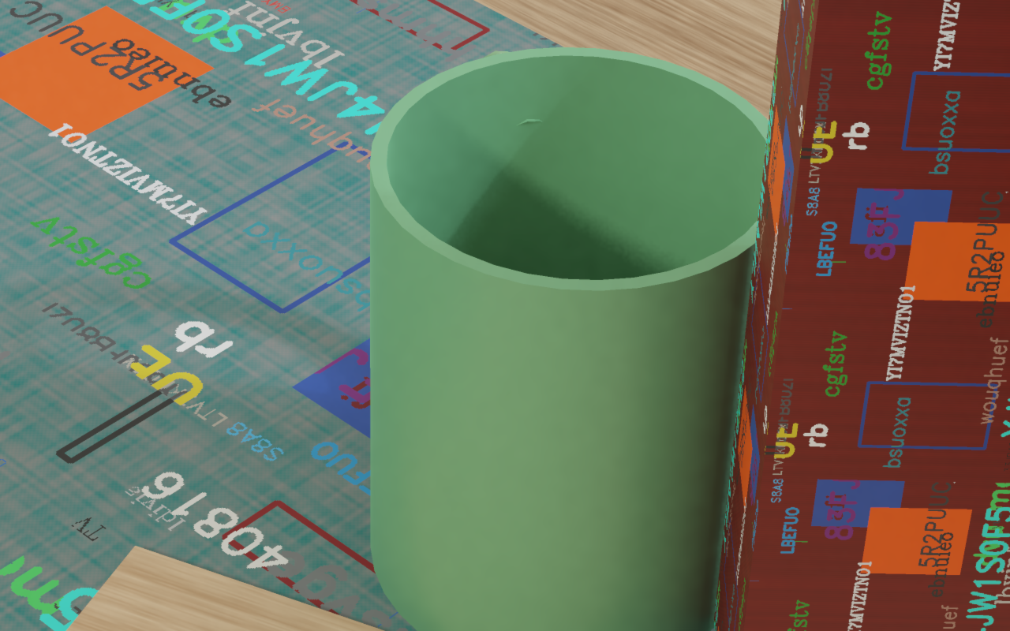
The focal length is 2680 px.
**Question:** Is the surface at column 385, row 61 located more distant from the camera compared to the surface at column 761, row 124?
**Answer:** yes

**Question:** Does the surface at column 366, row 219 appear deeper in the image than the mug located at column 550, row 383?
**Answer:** yes

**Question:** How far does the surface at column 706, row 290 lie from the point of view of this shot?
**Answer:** roughly 18.5 inches

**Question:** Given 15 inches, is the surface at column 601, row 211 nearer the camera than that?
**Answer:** no

